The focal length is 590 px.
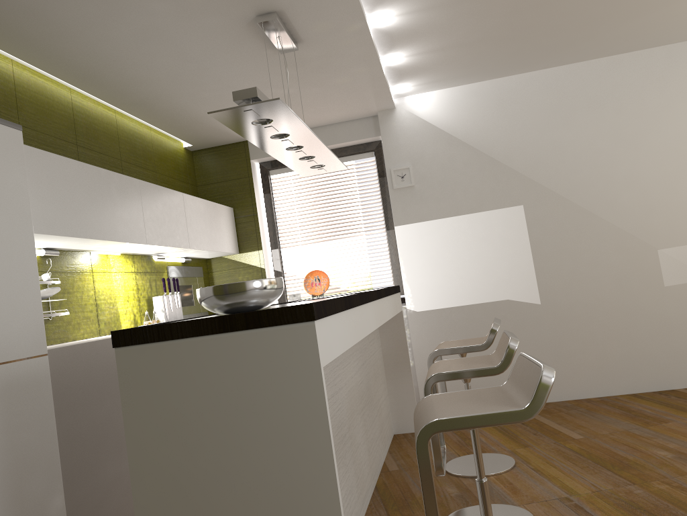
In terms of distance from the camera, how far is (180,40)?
3.33m

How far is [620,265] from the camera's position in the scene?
4852 millimetres

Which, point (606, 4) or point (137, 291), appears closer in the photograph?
point (606, 4)

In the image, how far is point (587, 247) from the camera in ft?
16.1

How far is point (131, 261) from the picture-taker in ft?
14.0

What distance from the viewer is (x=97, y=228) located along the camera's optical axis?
3341mm

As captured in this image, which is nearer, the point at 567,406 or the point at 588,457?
the point at 588,457

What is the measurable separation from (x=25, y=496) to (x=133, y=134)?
2960 mm

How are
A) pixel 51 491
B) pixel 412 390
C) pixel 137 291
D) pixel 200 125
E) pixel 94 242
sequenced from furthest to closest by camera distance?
pixel 200 125 → pixel 412 390 → pixel 137 291 → pixel 94 242 → pixel 51 491

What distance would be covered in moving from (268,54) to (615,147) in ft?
9.74

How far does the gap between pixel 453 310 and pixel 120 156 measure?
292 centimetres

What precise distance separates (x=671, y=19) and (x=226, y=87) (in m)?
3.23

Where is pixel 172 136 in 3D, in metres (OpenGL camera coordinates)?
(-1.50, 1.07, -5.23)

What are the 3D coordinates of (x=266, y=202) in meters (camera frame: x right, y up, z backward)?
(-0.73, 0.53, -5.68)

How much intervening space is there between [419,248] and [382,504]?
8.07 ft

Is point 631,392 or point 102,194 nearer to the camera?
point 102,194

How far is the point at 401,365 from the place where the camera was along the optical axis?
461 centimetres

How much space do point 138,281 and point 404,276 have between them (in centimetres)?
218

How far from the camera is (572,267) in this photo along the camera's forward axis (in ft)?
16.1

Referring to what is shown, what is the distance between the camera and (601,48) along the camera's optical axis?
15.4 feet

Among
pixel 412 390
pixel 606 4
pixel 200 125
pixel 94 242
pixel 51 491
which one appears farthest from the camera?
pixel 200 125

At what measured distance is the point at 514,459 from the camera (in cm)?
360

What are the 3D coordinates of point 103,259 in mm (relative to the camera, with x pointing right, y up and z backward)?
(-1591, -7, -3945)
